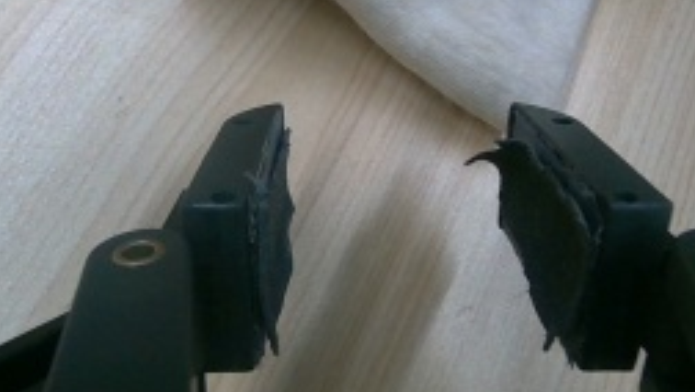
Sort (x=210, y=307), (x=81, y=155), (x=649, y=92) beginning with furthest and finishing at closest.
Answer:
(x=649, y=92) → (x=81, y=155) → (x=210, y=307)

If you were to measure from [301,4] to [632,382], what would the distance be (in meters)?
0.106

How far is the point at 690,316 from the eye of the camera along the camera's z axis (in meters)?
0.063

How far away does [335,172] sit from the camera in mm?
123

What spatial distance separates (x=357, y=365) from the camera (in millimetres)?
116

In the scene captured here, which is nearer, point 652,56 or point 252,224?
point 252,224

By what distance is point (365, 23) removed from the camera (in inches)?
4.85

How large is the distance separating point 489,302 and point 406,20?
60 mm

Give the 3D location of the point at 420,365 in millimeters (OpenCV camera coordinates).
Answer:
(14, 33, 118)

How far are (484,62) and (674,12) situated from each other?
6.1cm

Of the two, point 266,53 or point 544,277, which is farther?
point 266,53

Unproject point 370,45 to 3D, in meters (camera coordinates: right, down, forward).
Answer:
(0.005, -0.033, 0.131)

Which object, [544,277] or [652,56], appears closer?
[544,277]

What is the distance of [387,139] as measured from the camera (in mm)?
127

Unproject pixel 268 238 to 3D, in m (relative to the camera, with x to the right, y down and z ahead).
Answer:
(-0.010, 0.006, 0.080)

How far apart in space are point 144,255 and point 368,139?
0.216ft

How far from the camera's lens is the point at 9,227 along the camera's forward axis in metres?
0.111

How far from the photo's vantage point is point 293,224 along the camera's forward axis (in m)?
0.119

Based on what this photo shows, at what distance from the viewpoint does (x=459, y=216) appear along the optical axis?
0.126 m

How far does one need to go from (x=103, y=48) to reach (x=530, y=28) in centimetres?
9.1

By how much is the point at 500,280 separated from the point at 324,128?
48 mm

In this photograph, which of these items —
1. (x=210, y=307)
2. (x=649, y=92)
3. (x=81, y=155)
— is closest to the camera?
(x=210, y=307)

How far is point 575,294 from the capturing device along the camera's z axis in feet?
0.246
